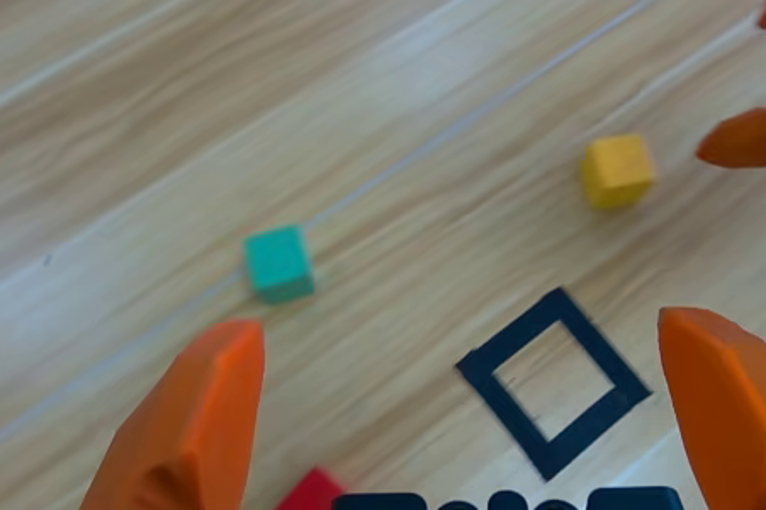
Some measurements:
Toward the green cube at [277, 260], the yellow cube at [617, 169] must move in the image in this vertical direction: down.
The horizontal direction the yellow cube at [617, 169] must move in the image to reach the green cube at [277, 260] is left.
